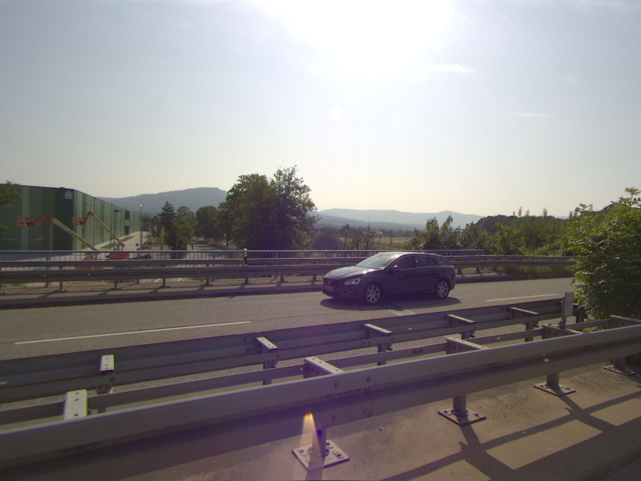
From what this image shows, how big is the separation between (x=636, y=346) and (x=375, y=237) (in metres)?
20.9

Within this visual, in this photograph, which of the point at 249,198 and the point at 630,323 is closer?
the point at 630,323

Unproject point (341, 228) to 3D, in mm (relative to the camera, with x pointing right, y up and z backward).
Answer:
(1338, 723, -24271)

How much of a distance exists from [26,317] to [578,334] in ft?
33.2

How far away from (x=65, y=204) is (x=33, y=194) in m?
5.41

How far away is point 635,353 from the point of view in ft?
15.4

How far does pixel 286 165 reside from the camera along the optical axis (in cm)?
4820

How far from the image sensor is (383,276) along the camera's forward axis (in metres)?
12.3

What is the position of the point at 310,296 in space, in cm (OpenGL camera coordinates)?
(-29, -164, -1210)

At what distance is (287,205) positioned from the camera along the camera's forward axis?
49317 millimetres

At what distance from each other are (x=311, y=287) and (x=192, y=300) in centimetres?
433

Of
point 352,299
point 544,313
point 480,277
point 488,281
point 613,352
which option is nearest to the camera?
point 613,352

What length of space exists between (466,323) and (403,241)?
2719 centimetres

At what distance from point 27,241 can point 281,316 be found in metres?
87.9

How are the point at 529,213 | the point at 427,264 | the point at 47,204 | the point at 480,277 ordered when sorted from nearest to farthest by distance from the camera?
the point at 427,264, the point at 480,277, the point at 529,213, the point at 47,204

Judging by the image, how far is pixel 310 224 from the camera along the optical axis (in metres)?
51.1

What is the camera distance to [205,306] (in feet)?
33.6

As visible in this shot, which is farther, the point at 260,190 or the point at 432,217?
the point at 260,190

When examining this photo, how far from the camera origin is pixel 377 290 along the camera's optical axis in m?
12.2

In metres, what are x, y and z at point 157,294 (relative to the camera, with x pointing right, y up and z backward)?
(-4.70, -1.49, -11.52)

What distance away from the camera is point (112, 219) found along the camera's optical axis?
33265 millimetres

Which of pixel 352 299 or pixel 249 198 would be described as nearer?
pixel 352 299

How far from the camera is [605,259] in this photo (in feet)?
18.3
